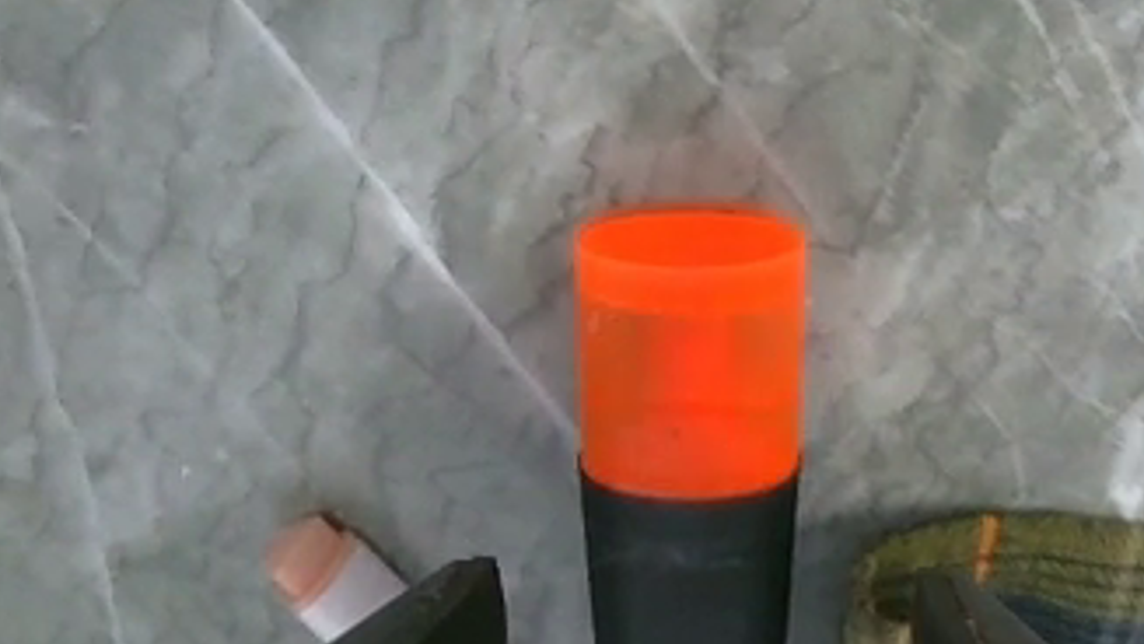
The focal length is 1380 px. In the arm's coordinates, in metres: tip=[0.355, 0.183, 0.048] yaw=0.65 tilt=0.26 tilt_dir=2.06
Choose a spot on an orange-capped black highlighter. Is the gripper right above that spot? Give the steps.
Orange-capped black highlighter: pixel (690, 533)
Going straight down, the gripper lands at: (697, 494)
Offset right in the picture ≈ -0.001 m
Offset up in the picture ≈ -0.007 m
Picture right, in the arm's axes = (cos(yaw), sin(yaw)) = (cos(0.65), sin(0.65)) = (0.796, 0.605)
Picture up, in the arm's axes = (-sin(yaw), cos(yaw)) = (-0.605, 0.796)
Move = offset right · picture right + offset up · picture up = -0.001 · (0.796, 0.605) + (-0.007) · (-0.605, 0.796) = (0.003, -0.006) m
Target = tip + move = (0.355, 0.183) + (0.003, -0.006) = (0.358, 0.177) m
Length of the move = √(0.003² + (-0.006)²) = 0.007 m
Lined up (within 0.02 m)? 0.007 < 0.02, so yes
